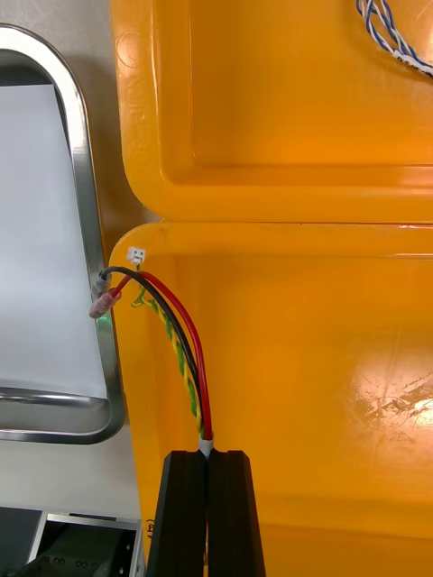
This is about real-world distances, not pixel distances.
(1) Based on this photo, what's the distance between the spot at [230, 223] and the spot at [131, 529]? Answer in a sentence.
Solution: They're about 64.8 cm apart.
(2) How far from the spot at [285, 301] is the spot at [13, 217]? Tell me briefly.
Solution: Straight line: 18.5 cm.
(3) Depth estimate for the spot at [252, 198], please. Answer in a sentence.
Solution: It's 14.9 cm away.
